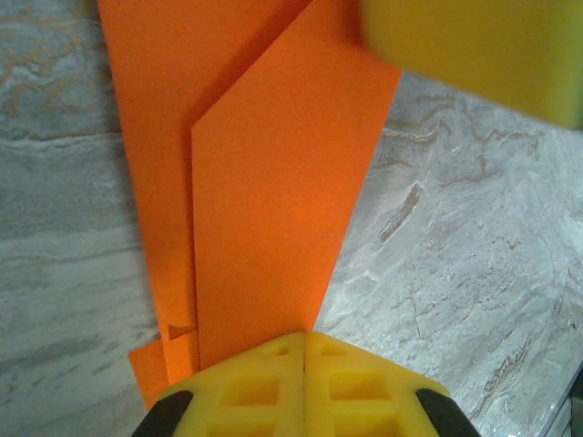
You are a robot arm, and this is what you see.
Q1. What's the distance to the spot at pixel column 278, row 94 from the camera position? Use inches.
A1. Maybe 2.8 in.

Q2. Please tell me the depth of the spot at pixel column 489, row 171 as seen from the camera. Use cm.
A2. Around 14.6 cm.

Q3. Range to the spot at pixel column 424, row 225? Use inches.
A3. About 4.8 in.

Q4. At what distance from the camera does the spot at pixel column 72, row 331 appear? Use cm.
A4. Close to 6.3 cm.

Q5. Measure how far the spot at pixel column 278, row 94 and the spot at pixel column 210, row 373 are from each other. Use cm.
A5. Roughly 5.7 cm.

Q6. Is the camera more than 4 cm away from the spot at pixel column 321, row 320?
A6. Yes.

